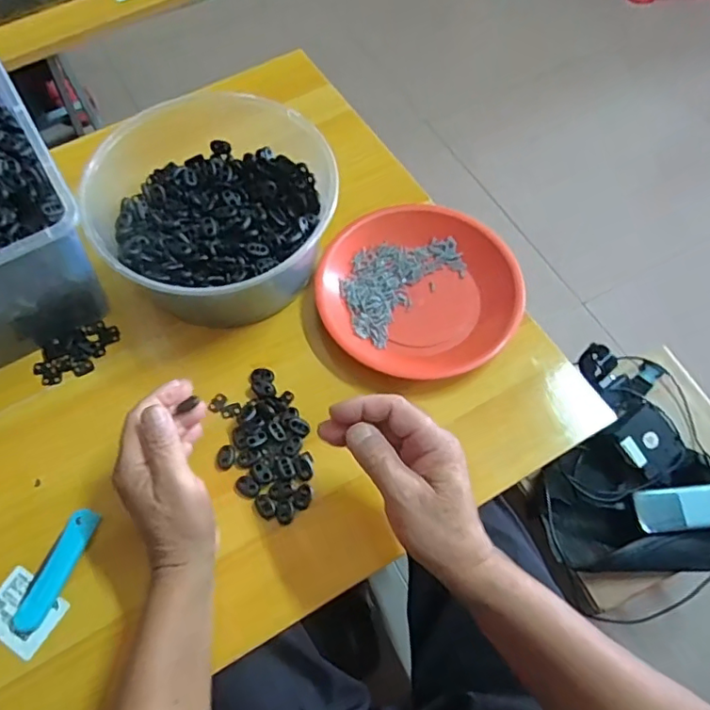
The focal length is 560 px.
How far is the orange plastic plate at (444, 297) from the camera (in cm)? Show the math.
Opposite edges: (313, 295), (526, 295)
Physical size across the line of sight ≈ 20.9 cm
Size in the image = 526 − 313 = 213 px
Depth = focal length × physical size ÷ size in the image = 560 × 20.9 ÷ 213 = 54.9 cm
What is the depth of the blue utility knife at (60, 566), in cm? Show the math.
Opposite edges: (88, 509), (20, 638)
Physical size across the line of sight ≈ 11.9 cm
Size in the image = √((88 − 20)² + (638 − 509)²) = 146 px
Depth = focal length × physical size ÷ size in the image = 560 × 11.9 ÷ 146 = 45.6 cm
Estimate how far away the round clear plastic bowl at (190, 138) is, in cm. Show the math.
Opposite edges: (77, 198), (339, 198)
Physical size across the line of sight ≈ 25.8 cm
Size in the image = 339 − 77 = 262 px
Depth = focal length × physical size ÷ size in the image = 560 × 25.8 ÷ 262 = 55.1 cm
